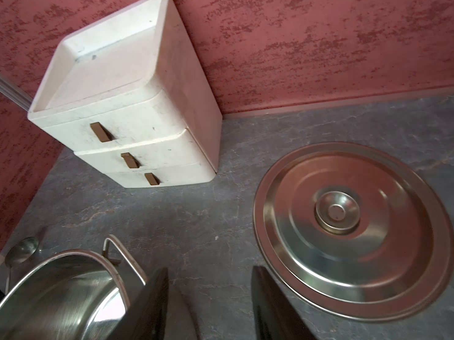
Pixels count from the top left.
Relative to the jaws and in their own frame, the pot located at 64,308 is 24.7 cm to the left, 28.1 cm down and 14.8 cm forward.
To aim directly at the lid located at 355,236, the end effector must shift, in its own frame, down.
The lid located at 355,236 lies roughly 30.3 cm from the fingertips.
